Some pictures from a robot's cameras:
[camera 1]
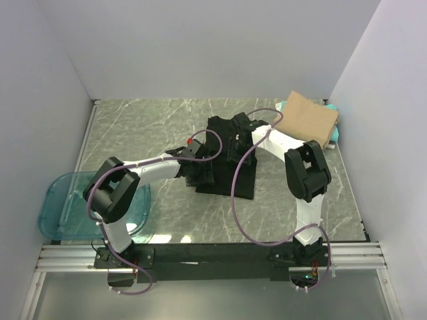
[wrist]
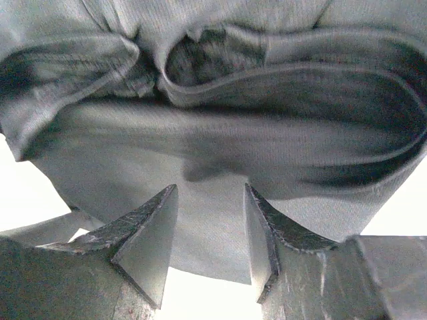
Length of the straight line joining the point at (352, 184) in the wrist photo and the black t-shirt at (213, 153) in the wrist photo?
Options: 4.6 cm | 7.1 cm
7.1 cm
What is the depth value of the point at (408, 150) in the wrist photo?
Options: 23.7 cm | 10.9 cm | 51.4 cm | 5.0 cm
10.9 cm
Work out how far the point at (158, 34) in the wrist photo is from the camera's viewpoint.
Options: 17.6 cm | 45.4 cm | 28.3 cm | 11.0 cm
11.0 cm
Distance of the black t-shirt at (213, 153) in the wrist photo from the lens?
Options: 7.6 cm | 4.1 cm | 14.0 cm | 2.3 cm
14.0 cm
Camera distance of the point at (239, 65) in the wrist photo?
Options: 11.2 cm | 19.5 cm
11.2 cm
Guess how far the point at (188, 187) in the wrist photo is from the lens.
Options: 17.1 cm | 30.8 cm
17.1 cm
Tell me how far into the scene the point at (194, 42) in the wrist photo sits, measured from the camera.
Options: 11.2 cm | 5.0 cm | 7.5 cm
11.2 cm
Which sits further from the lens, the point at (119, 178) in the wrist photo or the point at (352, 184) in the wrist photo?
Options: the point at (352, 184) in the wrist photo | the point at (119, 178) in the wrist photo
the point at (119, 178) in the wrist photo
